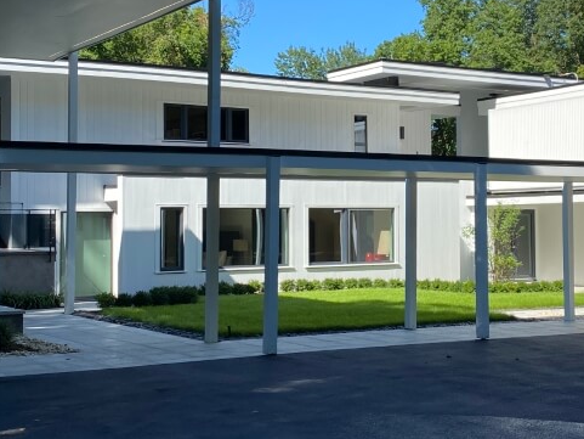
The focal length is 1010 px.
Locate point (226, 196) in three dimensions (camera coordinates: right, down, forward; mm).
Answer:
(-1546, -562, 24406)

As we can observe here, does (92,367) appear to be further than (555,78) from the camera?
No

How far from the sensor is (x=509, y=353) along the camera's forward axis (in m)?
14.0

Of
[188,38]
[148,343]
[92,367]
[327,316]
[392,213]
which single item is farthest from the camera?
[188,38]

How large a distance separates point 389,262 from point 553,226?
5.71m

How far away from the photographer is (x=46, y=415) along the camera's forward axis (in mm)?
9885

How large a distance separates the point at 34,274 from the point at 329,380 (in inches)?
480

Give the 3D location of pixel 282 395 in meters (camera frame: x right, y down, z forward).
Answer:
(-0.09, 1.87, 10.80)

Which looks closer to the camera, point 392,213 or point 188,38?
point 392,213

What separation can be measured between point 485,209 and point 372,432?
671 centimetres

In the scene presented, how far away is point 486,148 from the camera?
33.3 meters

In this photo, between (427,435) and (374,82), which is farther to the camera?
(374,82)

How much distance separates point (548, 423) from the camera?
911cm

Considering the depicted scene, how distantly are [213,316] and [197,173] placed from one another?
2176 mm

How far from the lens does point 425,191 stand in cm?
2754

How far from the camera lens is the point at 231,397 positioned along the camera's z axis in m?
10.8

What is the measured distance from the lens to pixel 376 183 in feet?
88.0

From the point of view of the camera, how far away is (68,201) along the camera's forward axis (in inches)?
813

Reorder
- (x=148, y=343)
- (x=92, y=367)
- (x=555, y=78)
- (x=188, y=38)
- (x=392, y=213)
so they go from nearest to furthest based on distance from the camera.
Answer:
(x=92, y=367) → (x=148, y=343) → (x=392, y=213) → (x=555, y=78) → (x=188, y=38)

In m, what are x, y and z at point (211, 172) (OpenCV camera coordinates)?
(-1.13, -0.68, 14.60)

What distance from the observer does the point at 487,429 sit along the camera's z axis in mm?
8880

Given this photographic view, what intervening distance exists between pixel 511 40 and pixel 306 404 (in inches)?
1867

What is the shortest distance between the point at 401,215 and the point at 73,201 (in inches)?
388
